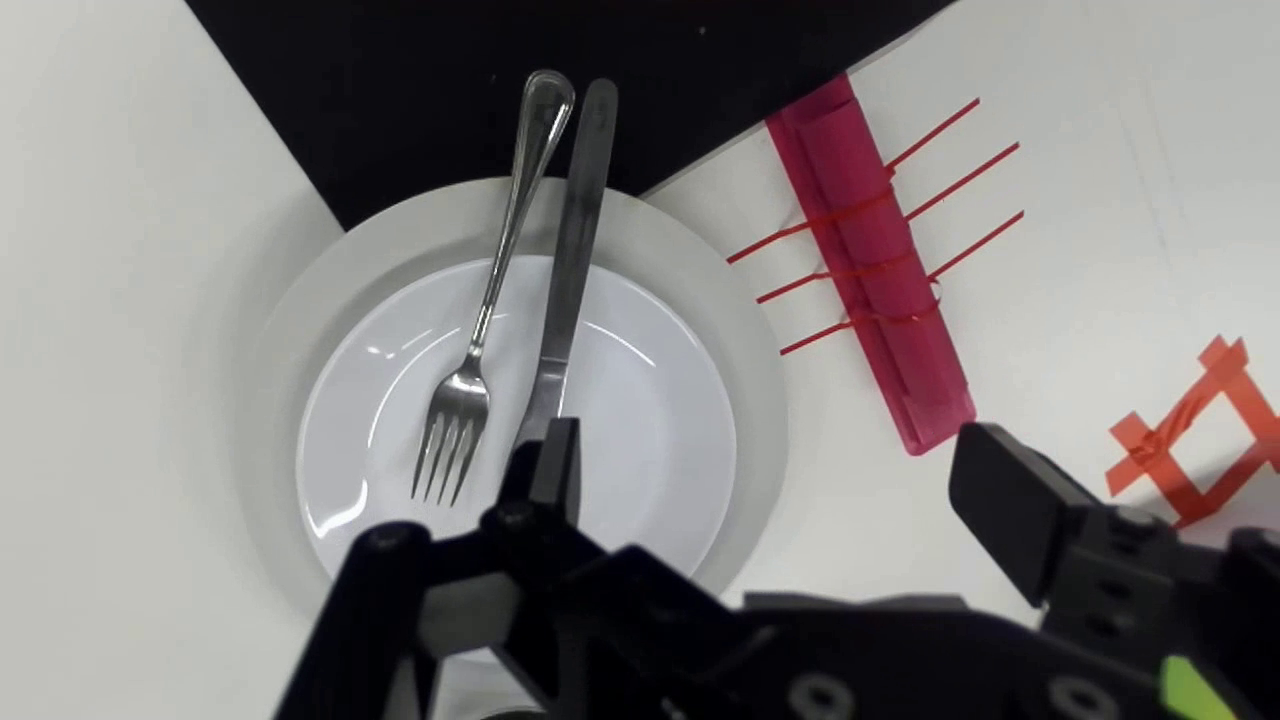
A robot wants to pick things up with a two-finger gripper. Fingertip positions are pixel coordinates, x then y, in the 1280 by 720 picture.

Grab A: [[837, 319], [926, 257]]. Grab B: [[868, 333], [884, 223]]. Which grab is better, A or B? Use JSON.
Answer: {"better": "A", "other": "too_narrow"}

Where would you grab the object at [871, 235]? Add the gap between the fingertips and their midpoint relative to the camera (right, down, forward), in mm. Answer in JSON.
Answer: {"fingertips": [[825, 295], [925, 263]], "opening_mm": 52, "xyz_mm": [110, -40, 344]}

